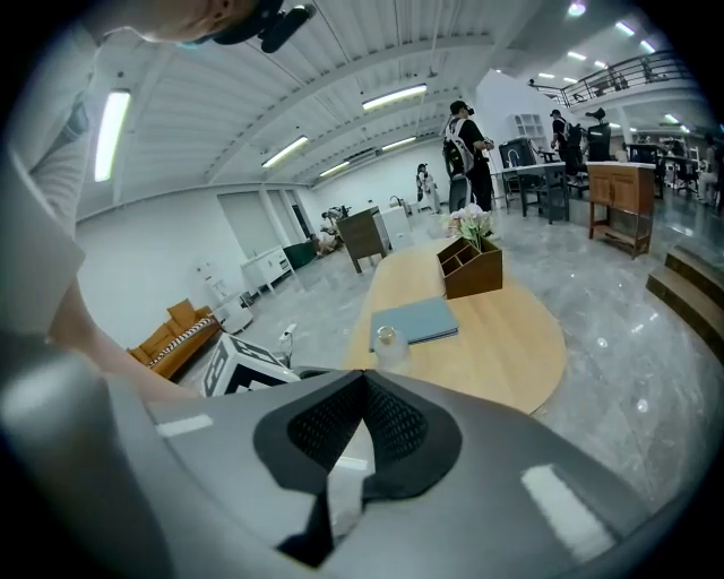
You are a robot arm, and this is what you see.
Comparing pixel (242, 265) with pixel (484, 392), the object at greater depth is pixel (242, 265).
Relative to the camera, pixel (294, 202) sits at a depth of 4.88m.
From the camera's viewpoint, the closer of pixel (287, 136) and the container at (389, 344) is the container at (389, 344).
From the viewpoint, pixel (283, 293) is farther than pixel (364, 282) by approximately 0.89m.
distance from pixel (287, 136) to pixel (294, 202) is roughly 2.41m
